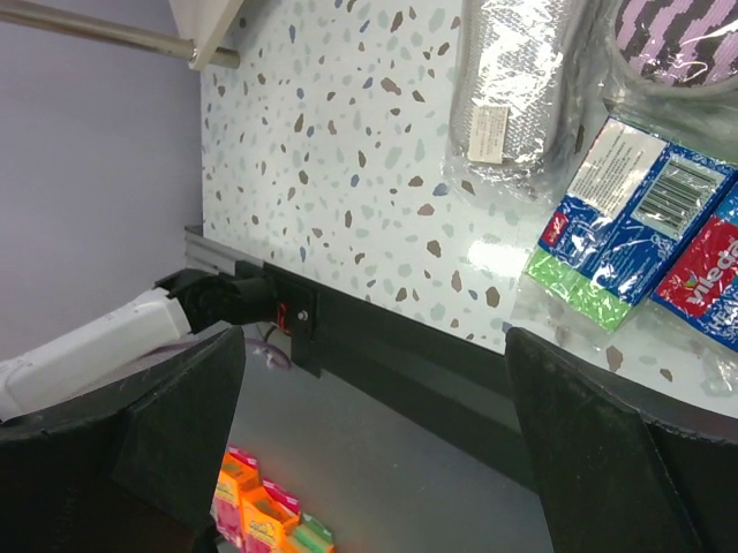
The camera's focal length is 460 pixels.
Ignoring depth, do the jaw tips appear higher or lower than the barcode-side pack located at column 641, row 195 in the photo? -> The jaw tips are lower in the photo.
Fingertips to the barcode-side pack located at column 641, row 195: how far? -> I estimate 20.1 centimetres.
